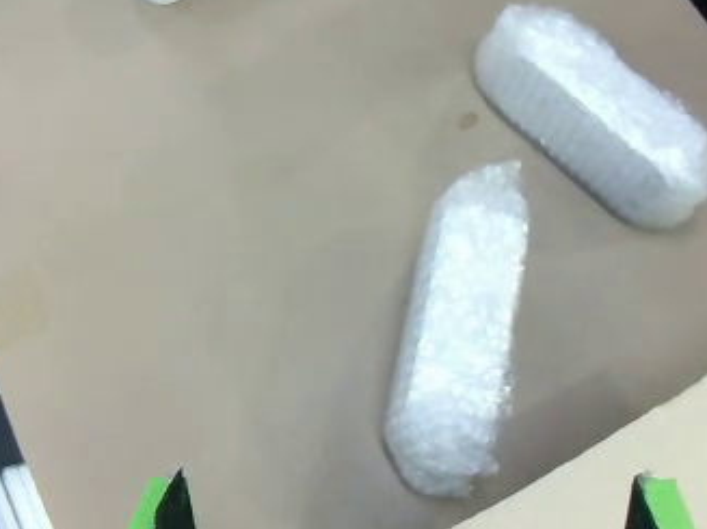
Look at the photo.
<question>Could you check if the point at (247,409) is closer to the camera than 90 cm?
1) Yes
2) No</question>
<answer>1)</answer>
<question>How far is the point at (589,227) from where the picture was taken?
1) 96.2 cm
2) 51.4 cm</question>
<answer>2)</answer>
<question>Work out how far the point at (496,91) is from the camera's viewpoint.
1) 52.1 cm
2) 83.7 cm</question>
<answer>1)</answer>
<question>So how far away from us is the point at (167,275) in this picture?
1) 75.1 cm
2) 48.4 cm
3) 31.1 cm</question>
<answer>2)</answer>
